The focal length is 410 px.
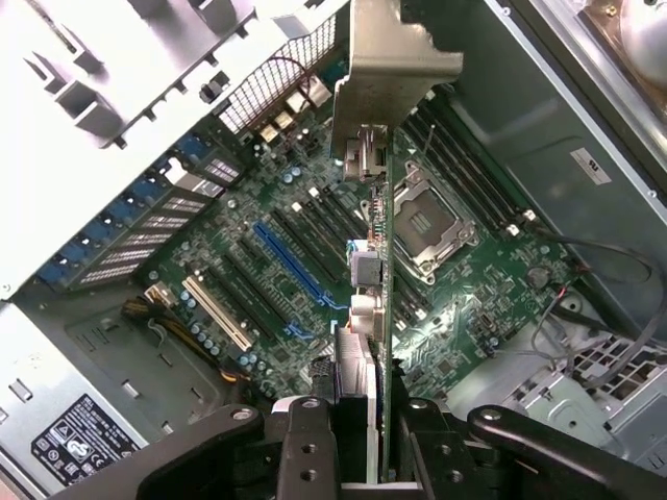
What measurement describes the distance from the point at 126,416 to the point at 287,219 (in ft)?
0.663

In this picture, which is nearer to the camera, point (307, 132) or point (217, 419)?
point (217, 419)

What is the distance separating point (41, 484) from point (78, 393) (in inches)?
2.42

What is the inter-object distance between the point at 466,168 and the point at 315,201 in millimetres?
144

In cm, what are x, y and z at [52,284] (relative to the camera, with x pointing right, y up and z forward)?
(-19.0, -2.0, 27.6)

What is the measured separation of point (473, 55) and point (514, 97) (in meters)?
0.042

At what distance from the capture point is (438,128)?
0.379 meters

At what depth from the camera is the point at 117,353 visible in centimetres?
28.8

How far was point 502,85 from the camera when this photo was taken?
28.9 centimetres

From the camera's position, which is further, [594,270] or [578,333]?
[578,333]

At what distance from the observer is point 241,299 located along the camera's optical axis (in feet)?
1.255

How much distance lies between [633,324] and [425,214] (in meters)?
0.232

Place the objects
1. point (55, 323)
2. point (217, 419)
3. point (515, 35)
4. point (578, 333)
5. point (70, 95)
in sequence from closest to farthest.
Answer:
1. point (217, 419)
2. point (515, 35)
3. point (55, 323)
4. point (70, 95)
5. point (578, 333)

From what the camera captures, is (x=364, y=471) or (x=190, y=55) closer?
(x=364, y=471)

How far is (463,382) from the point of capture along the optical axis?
40.2 centimetres

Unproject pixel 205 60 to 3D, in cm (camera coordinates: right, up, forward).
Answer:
(-12.2, 18.8, 39.3)

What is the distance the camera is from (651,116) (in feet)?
1.366

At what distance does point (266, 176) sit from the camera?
1.258 ft

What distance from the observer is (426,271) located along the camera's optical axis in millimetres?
387

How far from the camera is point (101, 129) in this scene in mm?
381

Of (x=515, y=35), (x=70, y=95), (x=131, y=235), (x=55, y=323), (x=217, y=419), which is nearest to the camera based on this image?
(x=217, y=419)

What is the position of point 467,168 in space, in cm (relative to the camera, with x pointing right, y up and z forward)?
(12.6, 8.1, 38.2)

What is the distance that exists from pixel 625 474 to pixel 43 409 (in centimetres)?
28.9
